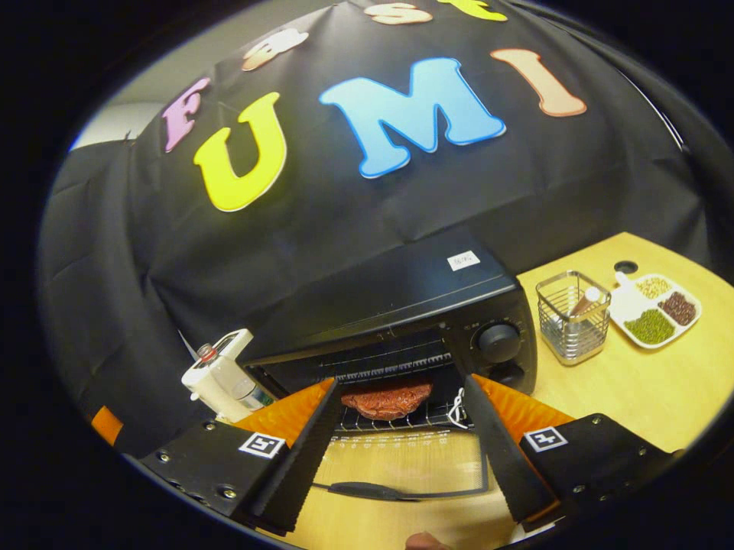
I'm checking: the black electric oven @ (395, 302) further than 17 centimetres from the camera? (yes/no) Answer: yes
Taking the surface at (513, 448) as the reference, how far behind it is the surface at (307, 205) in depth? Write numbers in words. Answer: forty-eight centimetres
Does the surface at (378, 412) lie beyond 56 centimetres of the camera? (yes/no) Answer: no
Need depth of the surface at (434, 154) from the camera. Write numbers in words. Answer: forty-three centimetres
